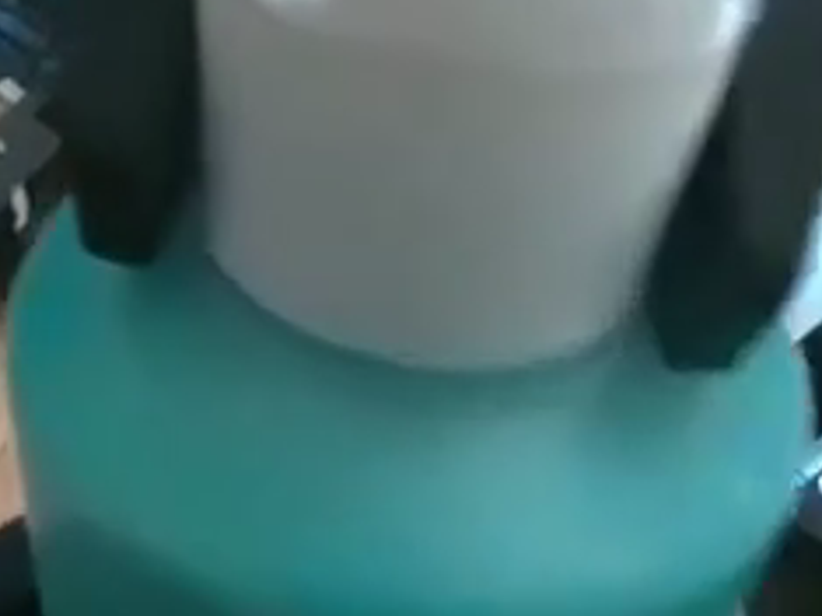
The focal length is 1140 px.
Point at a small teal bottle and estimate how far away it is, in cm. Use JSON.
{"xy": [407, 519], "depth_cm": 5.8}
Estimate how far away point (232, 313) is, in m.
0.06
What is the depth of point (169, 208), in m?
0.06
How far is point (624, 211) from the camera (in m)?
0.06
